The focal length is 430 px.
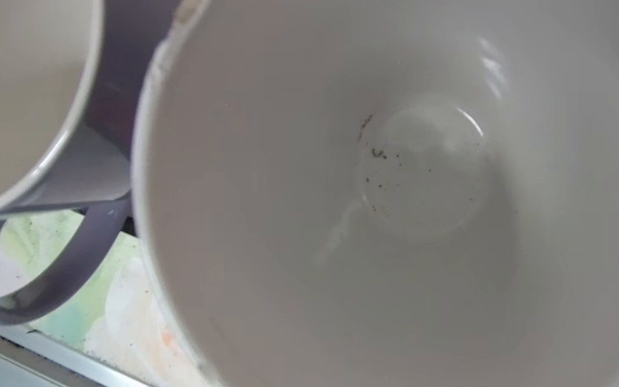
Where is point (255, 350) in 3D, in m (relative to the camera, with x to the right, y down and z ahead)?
(-0.008, 0.025, 0.075)

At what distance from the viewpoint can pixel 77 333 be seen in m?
0.216

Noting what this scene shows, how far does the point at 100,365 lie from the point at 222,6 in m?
0.196

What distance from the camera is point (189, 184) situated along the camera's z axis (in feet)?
0.252

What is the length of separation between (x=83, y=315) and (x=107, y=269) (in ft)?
0.083

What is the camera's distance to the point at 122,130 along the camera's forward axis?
0.107 m

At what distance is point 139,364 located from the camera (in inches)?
8.17

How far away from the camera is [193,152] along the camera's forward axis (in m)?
0.077

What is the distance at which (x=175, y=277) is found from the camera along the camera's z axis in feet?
0.234

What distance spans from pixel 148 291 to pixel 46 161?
0.116m

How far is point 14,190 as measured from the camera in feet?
0.329

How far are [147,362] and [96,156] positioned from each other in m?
0.129

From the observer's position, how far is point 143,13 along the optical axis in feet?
0.334

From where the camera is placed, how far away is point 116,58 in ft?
0.318

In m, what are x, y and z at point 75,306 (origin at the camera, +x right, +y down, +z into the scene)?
(-0.105, 0.048, 0.215)

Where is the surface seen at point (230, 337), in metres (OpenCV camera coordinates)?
(-0.012, 0.022, 0.074)
